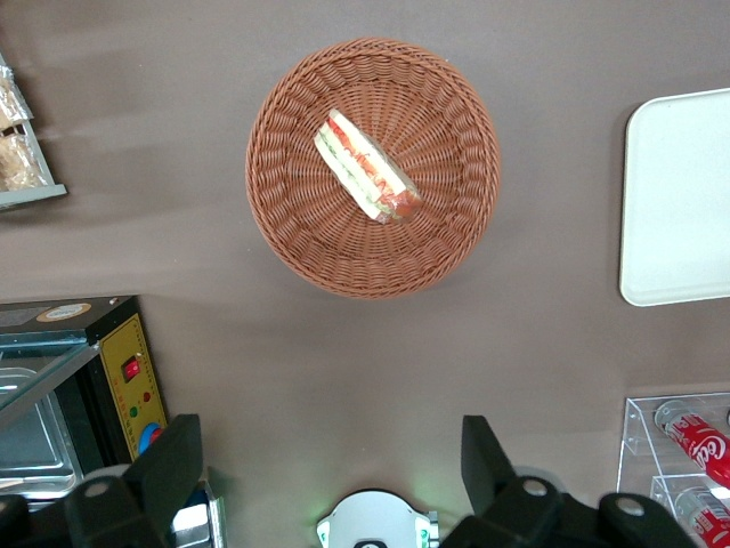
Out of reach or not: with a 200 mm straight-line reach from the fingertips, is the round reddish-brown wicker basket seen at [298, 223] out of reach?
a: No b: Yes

b: Yes

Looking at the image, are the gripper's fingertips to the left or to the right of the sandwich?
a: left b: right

a: left

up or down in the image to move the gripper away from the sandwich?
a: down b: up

a: down

